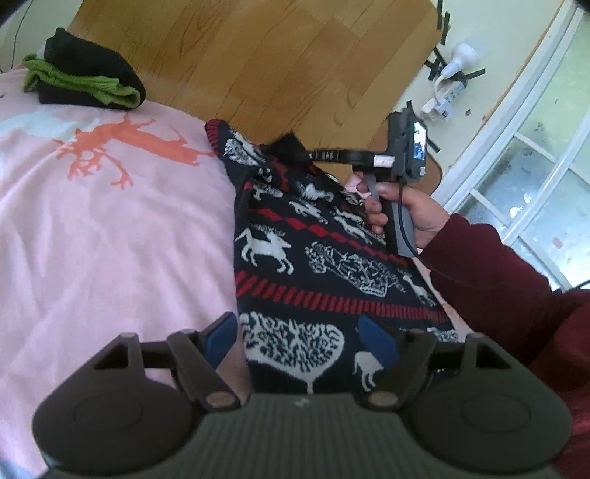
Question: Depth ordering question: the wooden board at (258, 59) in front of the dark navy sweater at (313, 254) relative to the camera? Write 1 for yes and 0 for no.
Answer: 0

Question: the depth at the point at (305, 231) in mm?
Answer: Roughly 305 mm

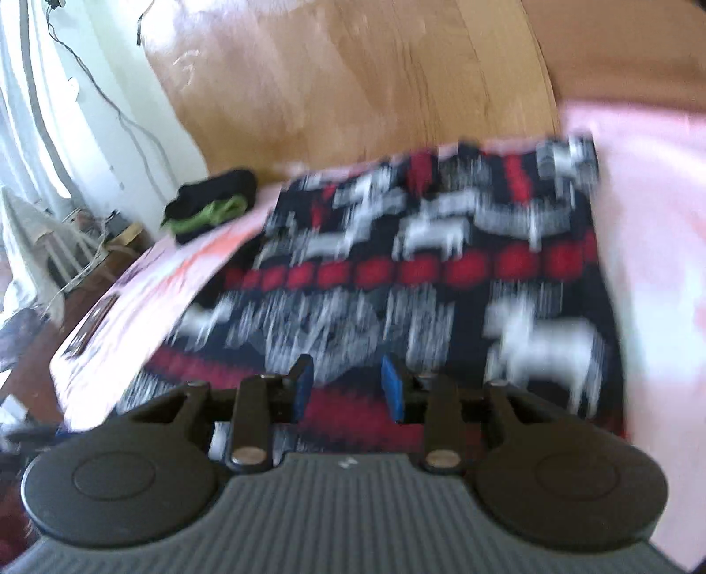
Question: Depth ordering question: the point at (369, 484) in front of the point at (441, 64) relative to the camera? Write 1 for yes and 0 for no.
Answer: 1

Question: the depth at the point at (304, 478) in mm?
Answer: Roughly 54 mm

